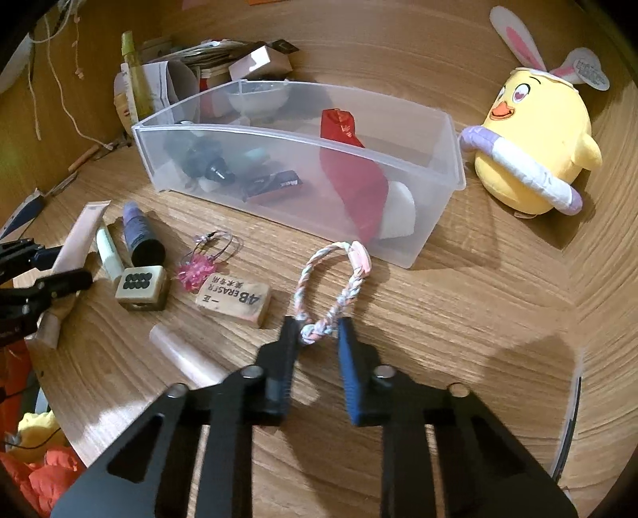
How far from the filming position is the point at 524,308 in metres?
0.139

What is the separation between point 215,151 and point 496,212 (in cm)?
27.3

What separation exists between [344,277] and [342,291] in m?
0.011

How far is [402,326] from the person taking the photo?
0.134 metres

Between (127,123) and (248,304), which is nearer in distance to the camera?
(248,304)

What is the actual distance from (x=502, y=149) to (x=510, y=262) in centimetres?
10.0

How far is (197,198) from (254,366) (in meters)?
0.182

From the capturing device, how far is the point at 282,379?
0.074m

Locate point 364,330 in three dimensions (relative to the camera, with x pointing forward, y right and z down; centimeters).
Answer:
(13.2, 2.8, 3.6)

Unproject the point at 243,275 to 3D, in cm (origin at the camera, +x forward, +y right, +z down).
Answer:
(15.4, -4.5, 0.6)

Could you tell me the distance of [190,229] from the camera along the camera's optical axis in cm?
17.9

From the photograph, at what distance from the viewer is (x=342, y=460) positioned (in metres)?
0.088

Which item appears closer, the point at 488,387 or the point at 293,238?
the point at 488,387

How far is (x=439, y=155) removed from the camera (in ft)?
0.626

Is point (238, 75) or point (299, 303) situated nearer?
point (299, 303)

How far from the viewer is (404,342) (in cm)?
12.7

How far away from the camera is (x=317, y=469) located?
3.36 inches
